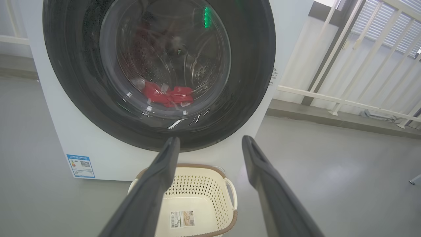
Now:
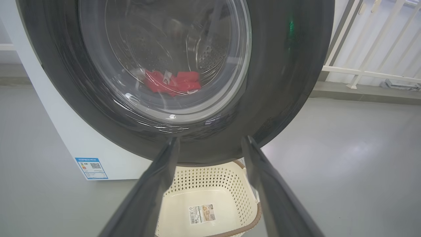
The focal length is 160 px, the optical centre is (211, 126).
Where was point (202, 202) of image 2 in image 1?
[183, 208]
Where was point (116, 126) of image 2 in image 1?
[113, 128]
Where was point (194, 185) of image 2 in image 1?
[177, 191]
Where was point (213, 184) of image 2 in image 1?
[196, 192]
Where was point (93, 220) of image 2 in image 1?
[75, 217]
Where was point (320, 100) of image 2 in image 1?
[303, 123]
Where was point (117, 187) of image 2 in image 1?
[104, 187]
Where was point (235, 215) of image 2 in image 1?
[213, 222]
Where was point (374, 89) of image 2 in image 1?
[353, 117]
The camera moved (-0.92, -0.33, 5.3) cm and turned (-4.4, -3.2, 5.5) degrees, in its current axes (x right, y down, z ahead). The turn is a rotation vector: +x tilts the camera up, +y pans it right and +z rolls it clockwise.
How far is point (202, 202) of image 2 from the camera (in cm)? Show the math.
Match in image 1: (183, 208)
Lens distortion: small
Corrected for the turn = (183, 208) rotated by (4.4, 3.2, -5.5) degrees = (200, 194)
Parallax in y = 194 − 202 = -8 px, too small to triangulate
Estimated depth ≈ 54.7 cm
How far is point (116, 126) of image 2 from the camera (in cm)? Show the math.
Match in image 1: (113, 128)
Lens distortion: small
Corrected for the turn = (113, 128) rotated by (4.4, 3.2, -5.5) degrees = (125, 125)
Parallax in x = 125 − 116 = 9 px, too small to triangulate
Estimated depth ≈ 37.4 cm
